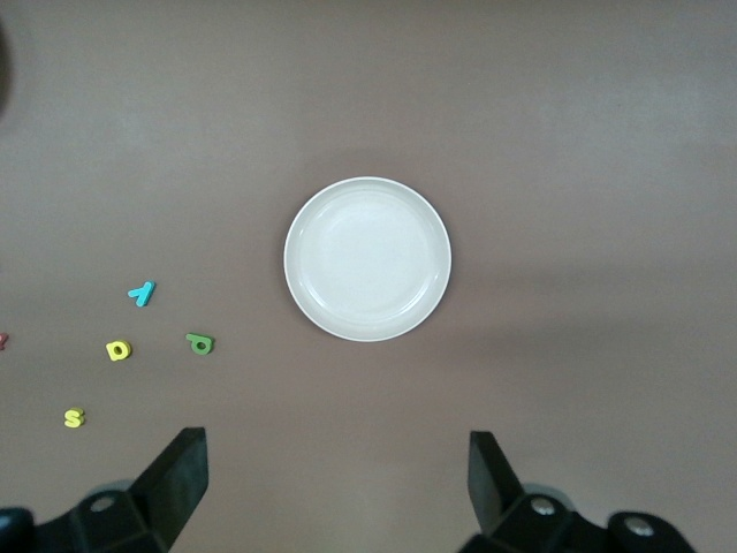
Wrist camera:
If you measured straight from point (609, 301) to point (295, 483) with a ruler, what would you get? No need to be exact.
19 in or so.
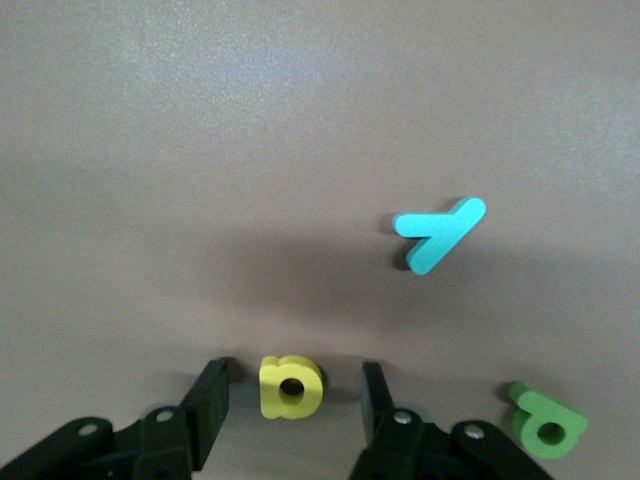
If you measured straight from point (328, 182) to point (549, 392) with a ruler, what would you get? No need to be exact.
5 in or so.
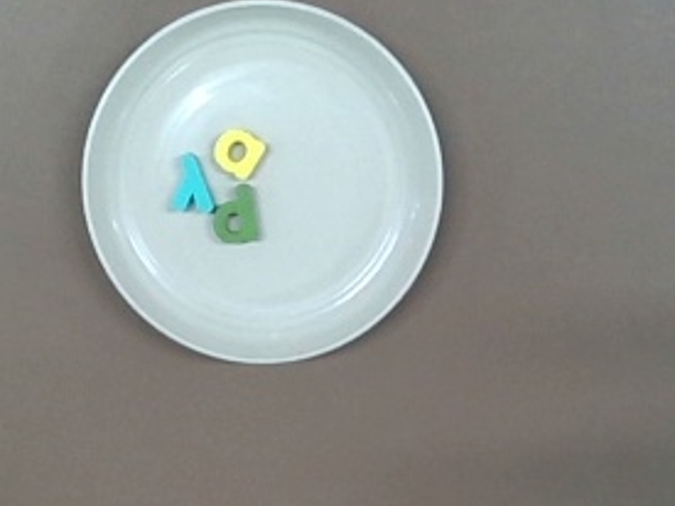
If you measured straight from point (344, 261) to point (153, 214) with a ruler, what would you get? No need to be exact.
4 in or so.
